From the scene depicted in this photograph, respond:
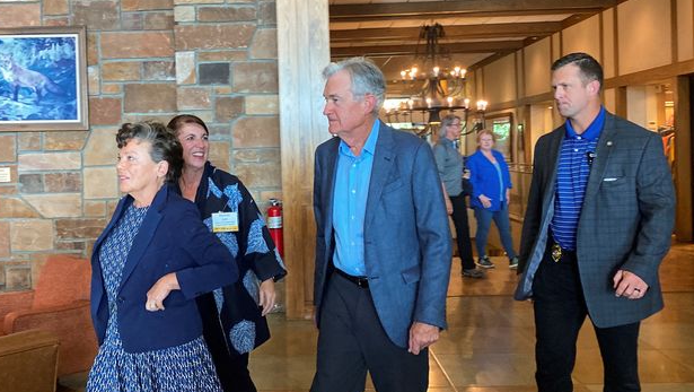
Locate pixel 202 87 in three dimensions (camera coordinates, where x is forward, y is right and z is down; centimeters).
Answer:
(541, -109, -82)

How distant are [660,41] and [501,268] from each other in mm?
4189

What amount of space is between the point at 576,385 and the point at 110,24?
4203 mm

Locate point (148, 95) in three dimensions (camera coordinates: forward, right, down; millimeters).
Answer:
(5603, -1564, -790)

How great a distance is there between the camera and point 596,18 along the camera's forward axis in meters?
11.8

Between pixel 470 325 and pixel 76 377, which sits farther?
pixel 470 325

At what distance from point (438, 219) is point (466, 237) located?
5.11 metres

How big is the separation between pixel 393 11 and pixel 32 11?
6201mm

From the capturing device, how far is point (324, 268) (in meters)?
2.51

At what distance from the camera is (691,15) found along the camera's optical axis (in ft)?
29.5

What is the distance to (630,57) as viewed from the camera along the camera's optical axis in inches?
415

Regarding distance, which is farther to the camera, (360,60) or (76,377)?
(76,377)

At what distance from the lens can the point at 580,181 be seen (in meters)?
2.70

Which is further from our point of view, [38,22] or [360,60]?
[38,22]

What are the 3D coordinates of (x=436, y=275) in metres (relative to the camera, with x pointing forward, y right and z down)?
(2.30, 0.28, 0.25)

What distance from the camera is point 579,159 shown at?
271 cm

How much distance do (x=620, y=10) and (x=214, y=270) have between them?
10165 mm

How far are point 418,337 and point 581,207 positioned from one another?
0.84 metres

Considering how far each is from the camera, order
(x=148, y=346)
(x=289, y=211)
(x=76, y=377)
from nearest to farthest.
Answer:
(x=148, y=346) < (x=76, y=377) < (x=289, y=211)

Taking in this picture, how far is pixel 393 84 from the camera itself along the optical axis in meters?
20.6

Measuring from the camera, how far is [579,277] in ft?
8.80

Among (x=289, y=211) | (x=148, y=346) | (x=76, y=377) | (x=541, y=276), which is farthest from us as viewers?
(x=289, y=211)

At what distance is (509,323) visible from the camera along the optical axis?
213 inches
